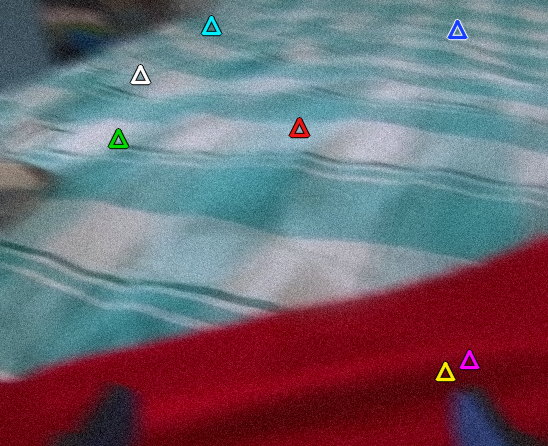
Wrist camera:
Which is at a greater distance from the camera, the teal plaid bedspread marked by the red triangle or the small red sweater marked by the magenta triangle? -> The teal plaid bedspread
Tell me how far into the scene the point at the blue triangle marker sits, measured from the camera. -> Approx. 89.3 centimeters
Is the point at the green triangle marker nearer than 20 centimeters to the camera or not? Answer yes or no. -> No
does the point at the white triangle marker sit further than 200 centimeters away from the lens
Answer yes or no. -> No
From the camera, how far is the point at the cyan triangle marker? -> Approx. 110.0 centimeters
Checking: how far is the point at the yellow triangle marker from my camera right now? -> Approx. 17.0 centimeters
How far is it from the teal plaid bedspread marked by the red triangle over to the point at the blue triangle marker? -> Approx. 75.2 centimeters
